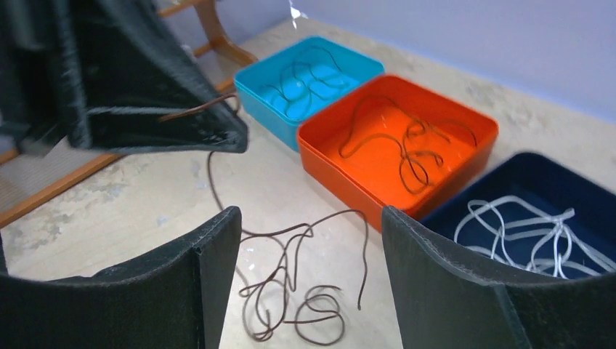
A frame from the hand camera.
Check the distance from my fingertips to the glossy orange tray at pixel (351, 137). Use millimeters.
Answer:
329 millimeters
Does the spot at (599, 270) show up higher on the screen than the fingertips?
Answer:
no
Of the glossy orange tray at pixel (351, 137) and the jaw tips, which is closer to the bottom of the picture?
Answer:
the jaw tips
